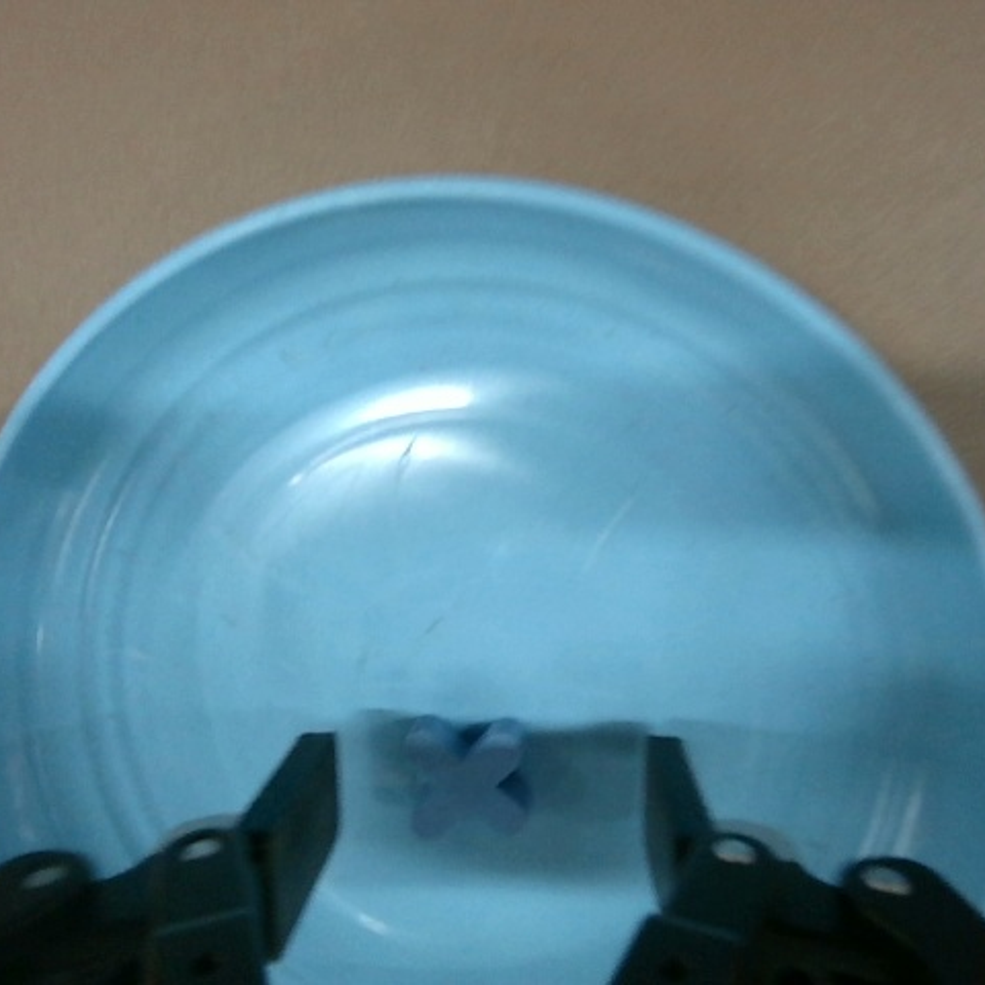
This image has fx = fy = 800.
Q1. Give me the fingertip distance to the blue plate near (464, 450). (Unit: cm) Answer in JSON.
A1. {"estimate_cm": 7.3}

